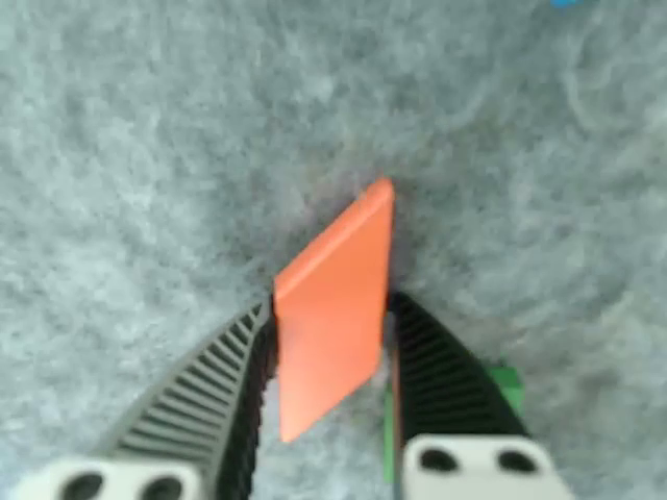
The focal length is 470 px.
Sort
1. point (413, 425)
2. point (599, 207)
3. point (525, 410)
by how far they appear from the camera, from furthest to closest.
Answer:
point (525, 410) → point (599, 207) → point (413, 425)

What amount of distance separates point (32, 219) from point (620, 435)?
16.9 centimetres

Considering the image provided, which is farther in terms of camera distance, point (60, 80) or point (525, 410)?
point (525, 410)

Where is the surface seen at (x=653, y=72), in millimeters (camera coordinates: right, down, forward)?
(63, -35, 92)

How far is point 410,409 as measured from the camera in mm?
87

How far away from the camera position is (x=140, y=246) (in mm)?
104

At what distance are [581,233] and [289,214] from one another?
0.067 meters

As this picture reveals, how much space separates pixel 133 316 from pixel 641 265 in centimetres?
12.2

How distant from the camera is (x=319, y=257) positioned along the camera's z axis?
0.098 m

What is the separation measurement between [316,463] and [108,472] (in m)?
0.083

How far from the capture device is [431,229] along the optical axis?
10.6 cm

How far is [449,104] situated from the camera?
0.303 feet

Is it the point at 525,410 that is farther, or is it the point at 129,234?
the point at 525,410

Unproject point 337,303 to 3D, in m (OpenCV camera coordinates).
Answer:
(0.001, 0.012, 0.104)

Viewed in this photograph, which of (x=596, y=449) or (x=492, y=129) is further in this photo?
(x=596, y=449)

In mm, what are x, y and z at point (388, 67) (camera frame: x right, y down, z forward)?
(11, -34, 88)

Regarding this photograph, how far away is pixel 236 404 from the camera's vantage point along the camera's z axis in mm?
87

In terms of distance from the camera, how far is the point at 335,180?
0.324ft

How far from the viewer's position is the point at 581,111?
0.310ft

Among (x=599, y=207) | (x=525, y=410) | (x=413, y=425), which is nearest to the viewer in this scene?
(x=413, y=425)

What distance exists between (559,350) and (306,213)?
0.077 m

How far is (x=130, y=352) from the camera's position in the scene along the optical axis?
11.8cm
